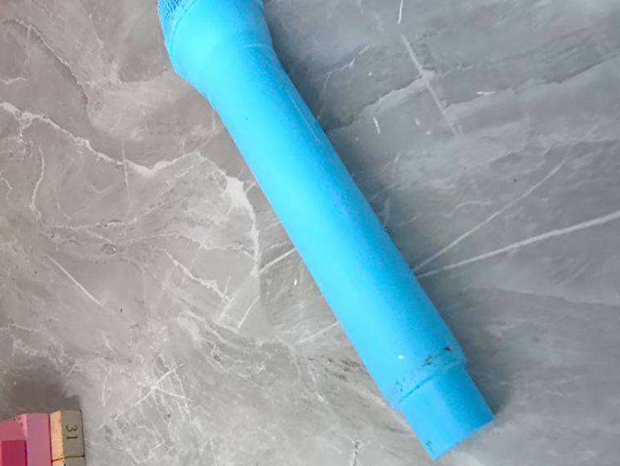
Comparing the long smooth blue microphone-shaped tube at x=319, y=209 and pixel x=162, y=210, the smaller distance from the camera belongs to the long smooth blue microphone-shaped tube at x=319, y=209.
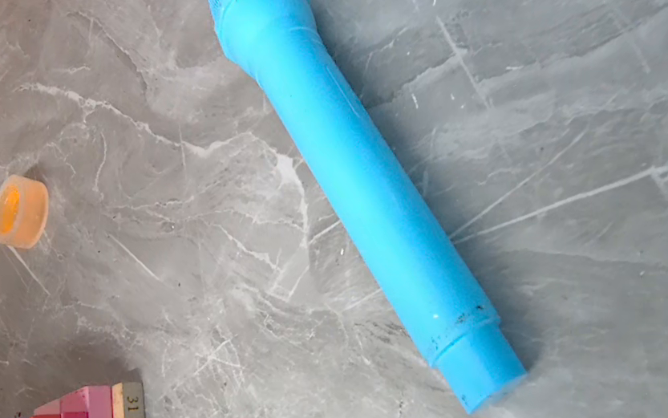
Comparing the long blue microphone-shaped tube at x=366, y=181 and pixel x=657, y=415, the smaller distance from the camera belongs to pixel x=657, y=415.
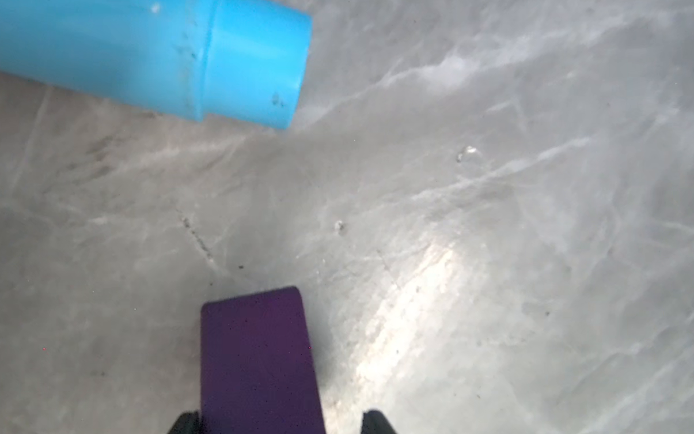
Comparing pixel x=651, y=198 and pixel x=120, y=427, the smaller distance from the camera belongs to pixel x=120, y=427.
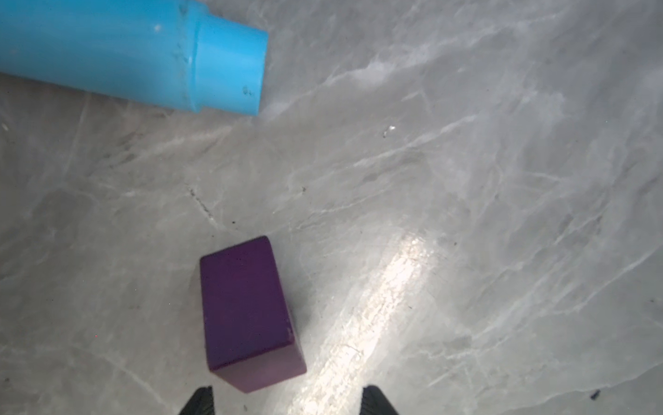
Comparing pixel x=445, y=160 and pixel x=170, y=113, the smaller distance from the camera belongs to pixel x=170, y=113.
